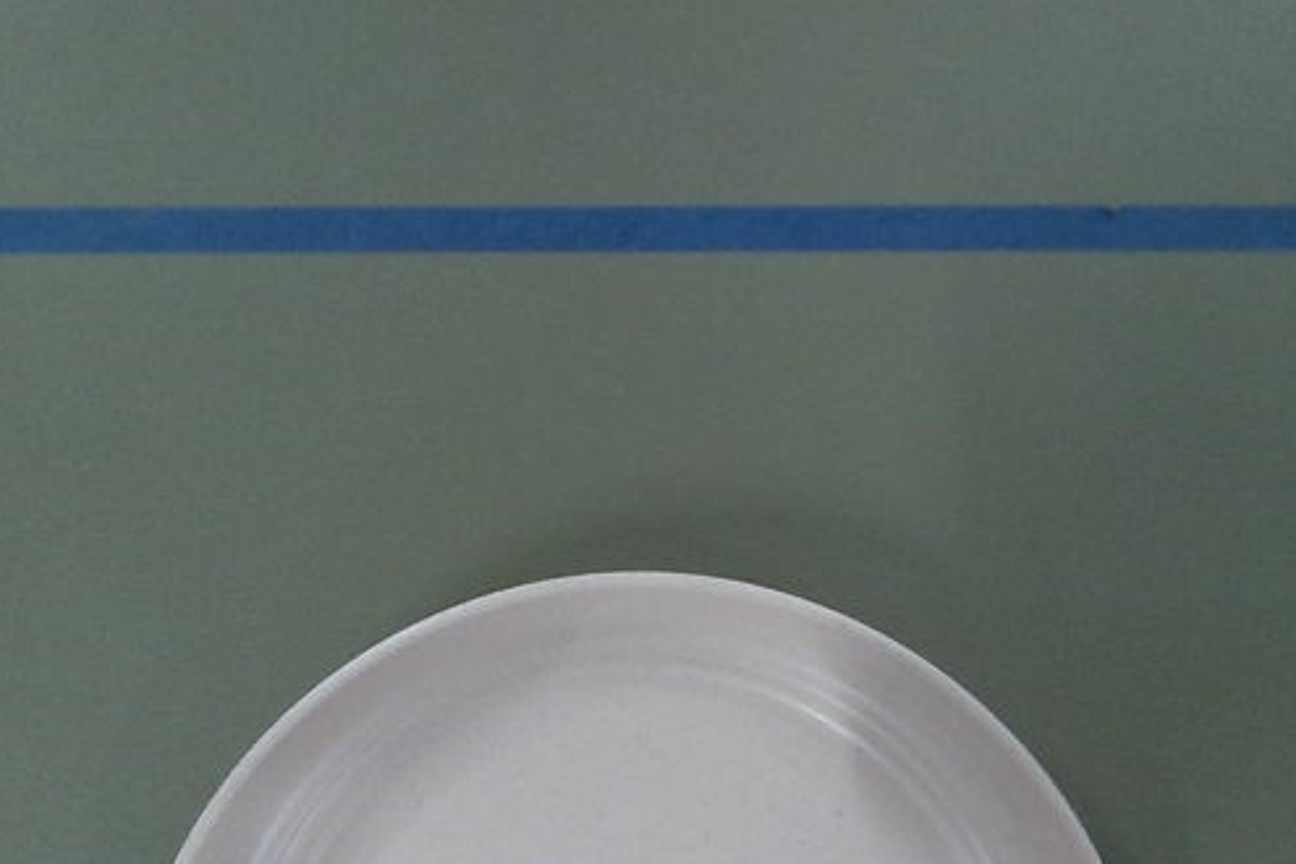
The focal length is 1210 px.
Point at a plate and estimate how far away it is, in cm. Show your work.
Position in the image: (569, 763)
Opposite edges: (179, 857), (1095, 857)
Span in pixels = 1095 - 179 = 916 px
Physical span ≈ 17.9 cm
Depth = focal length * physical span / span in pixels = 1210 * 17.9 / 916 = 23.6 cm
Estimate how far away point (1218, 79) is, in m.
0.27
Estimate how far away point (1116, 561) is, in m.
0.27
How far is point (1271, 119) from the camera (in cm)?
26.8
